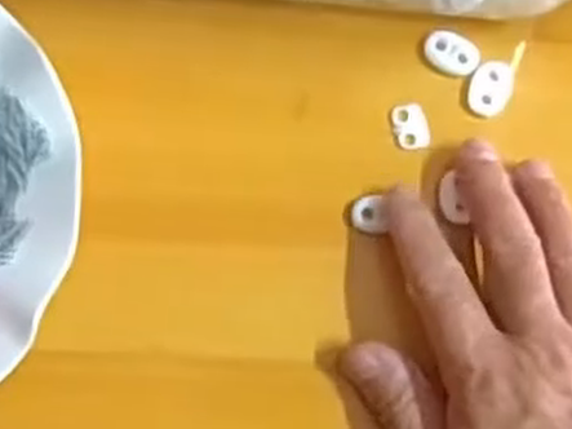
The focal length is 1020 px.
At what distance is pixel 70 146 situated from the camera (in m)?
0.39

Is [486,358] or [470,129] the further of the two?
[470,129]

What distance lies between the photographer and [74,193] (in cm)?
39.0

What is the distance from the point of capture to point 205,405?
39.9 cm

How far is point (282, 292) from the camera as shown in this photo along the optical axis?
408 mm

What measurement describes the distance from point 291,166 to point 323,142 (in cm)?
1.6

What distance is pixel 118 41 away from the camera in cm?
40.5

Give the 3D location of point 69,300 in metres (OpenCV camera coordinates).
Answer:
(-0.082, 0.032, 0.384)

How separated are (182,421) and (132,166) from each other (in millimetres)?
102

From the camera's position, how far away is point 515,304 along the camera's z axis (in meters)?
0.37

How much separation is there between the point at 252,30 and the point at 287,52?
1.7cm

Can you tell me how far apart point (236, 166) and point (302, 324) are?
0.07 m

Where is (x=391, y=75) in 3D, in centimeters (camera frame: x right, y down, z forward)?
(4.3, -5.7, 42.4)

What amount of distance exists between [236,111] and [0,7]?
10.0cm

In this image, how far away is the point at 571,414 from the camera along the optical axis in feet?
1.17

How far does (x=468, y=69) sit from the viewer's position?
1.388ft

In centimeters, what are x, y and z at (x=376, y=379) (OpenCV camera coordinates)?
(3.4, 6.2, 38.3)

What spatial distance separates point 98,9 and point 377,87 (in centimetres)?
11.6

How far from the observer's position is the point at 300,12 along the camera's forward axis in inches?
16.81

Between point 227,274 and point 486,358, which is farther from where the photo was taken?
point 227,274
